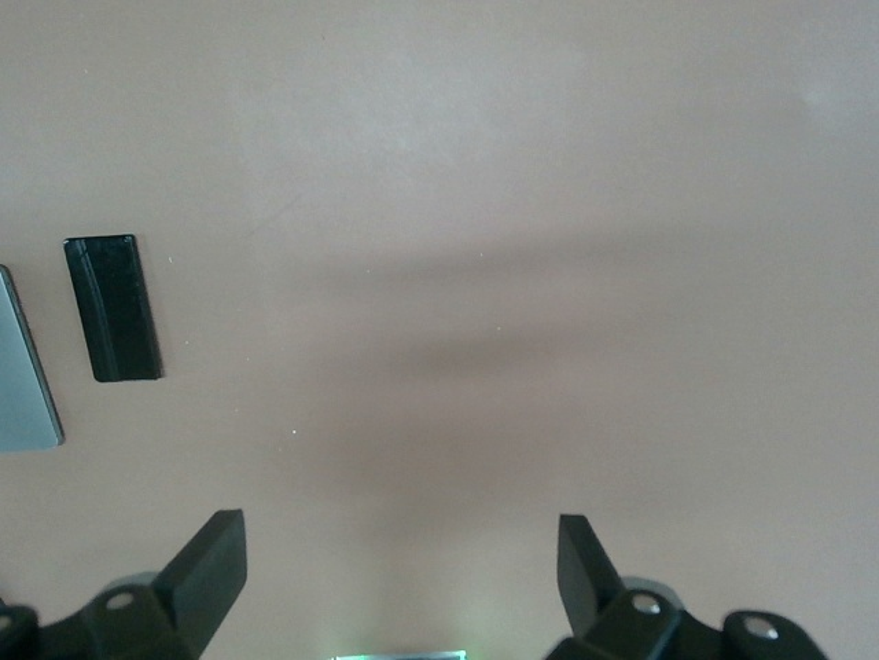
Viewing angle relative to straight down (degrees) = 16
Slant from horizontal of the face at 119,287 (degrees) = 2
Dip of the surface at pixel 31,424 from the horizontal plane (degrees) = 1
